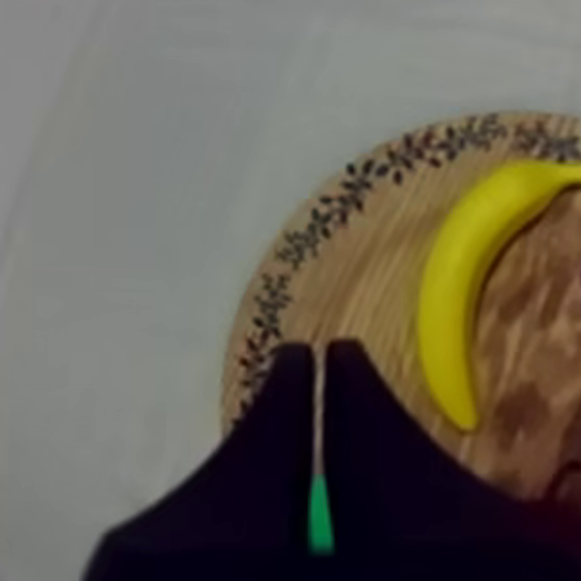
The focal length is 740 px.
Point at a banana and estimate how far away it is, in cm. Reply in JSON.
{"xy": [505, 199], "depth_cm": 38.3}
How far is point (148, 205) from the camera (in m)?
0.505
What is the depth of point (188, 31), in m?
0.535
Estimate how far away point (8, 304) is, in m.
0.528
